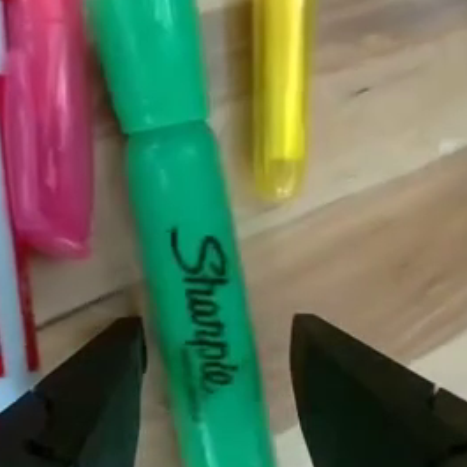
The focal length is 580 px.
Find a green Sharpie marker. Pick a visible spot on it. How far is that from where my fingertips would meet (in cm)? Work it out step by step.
Where the fingertips would meet: pixel (224, 340), depth ≈ 10.9 cm
Green Sharpie marker: pixel (184, 291), depth ≈ 9.6 cm
Forward = object depth − fingertip depth = 9.6 − 10.9 = -1.3 cm
Right of the fingertips ≈ -0.8 cm
Down from the fingertips ≈ -1.0 cm
Straight-line distance = √(forward² + right² + down²) = √((-1.3)² + (-0.8)² + (-1.0)²) = 1.8 cm
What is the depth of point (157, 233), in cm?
9.5
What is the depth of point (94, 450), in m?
0.069
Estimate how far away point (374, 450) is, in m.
0.073
